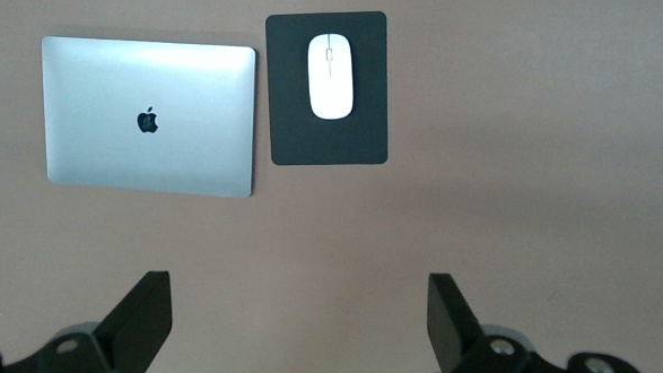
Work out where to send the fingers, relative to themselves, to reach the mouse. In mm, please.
Approximately 13 millimetres right, 132 millimetres up and 424 millimetres forward.
